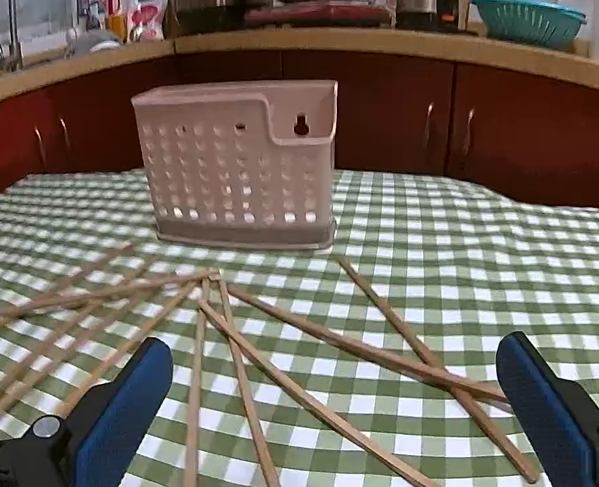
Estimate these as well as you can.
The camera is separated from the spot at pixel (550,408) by 7 cm.
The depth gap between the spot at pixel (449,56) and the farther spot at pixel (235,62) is 28 cm.
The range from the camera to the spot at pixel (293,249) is 37 cm.
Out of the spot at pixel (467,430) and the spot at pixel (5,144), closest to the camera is the spot at pixel (467,430).
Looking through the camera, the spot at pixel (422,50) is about 58 cm away.
